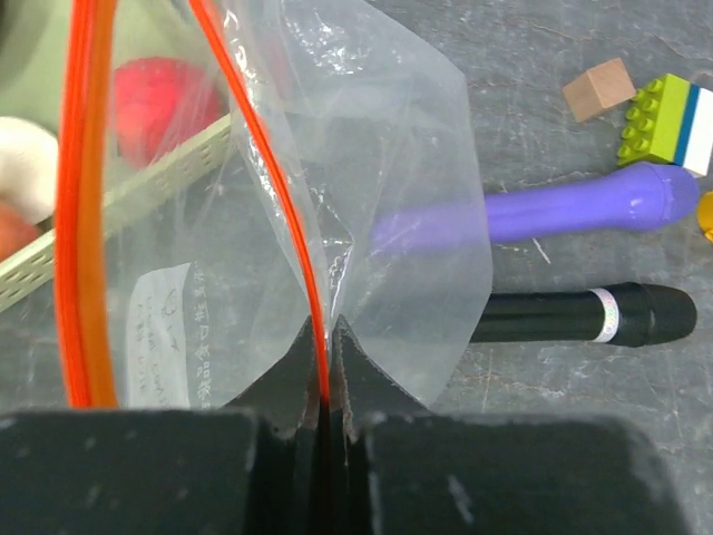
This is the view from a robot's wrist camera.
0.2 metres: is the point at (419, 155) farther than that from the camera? yes
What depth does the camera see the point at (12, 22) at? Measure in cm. 29.5 centimetres
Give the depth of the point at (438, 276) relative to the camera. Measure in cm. 32.0 centimetres
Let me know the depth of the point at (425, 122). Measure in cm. 34.7 centimetres
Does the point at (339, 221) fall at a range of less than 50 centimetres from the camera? yes
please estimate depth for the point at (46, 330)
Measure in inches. 11.2 inches
